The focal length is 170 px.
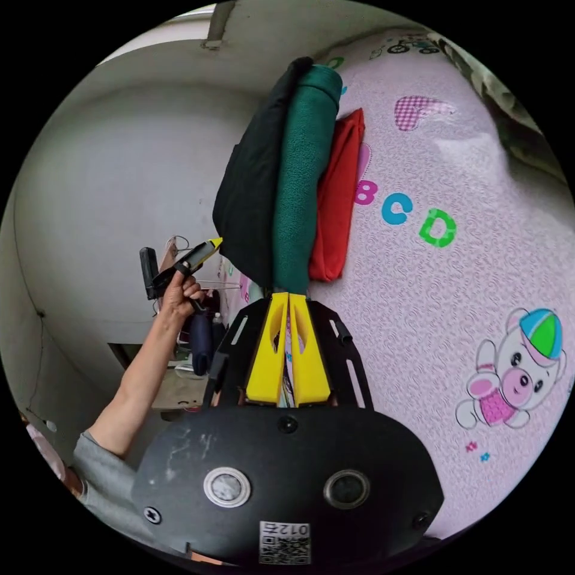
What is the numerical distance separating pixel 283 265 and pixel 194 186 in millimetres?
1322

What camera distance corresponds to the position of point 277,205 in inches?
7.91

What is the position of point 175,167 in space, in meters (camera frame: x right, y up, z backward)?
(-0.833, 0.895, -0.911)

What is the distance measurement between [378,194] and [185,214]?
141.7 cm

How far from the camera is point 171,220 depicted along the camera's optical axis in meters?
1.12

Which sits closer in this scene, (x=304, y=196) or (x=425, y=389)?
(x=425, y=389)

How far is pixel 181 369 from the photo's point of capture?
910mm

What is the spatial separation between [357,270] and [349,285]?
0.083 feet

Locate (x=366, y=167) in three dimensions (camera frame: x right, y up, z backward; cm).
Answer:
(11.4, 17.6, -19.5)

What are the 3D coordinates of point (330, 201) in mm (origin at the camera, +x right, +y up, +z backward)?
(64, 129, -230)

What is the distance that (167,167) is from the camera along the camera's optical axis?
88.4cm

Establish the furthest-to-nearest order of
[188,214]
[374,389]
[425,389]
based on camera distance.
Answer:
[188,214] > [374,389] > [425,389]

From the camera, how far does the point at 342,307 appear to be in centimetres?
23.6

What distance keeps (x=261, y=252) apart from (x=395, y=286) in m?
0.17

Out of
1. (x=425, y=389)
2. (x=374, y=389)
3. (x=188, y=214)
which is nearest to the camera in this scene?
(x=425, y=389)

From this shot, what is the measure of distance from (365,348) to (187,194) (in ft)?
4.82

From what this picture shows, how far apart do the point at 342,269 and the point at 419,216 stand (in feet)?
0.40

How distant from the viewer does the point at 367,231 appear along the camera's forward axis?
20.2cm

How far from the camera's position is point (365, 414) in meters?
0.04

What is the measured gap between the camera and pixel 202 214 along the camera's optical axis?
1.20 m

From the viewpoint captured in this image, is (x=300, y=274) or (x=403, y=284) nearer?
(x=403, y=284)

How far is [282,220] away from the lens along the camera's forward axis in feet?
0.66

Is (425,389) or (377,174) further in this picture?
(377,174)
